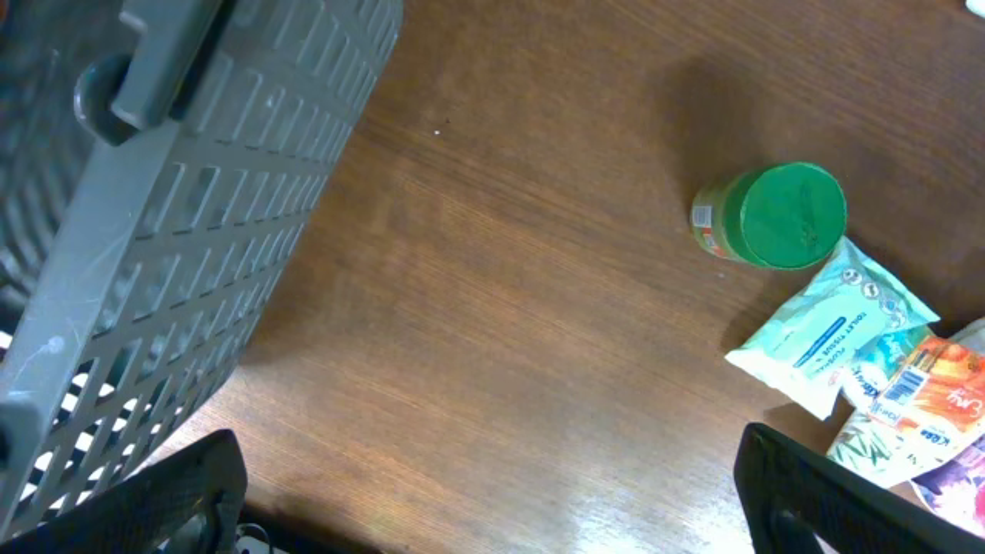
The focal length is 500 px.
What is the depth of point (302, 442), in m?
0.41
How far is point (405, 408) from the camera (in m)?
0.41
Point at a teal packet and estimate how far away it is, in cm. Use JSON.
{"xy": [856, 305], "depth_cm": 34.6}
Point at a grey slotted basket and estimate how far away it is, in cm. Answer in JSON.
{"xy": [196, 197], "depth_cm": 17.5}
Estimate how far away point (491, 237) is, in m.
0.39
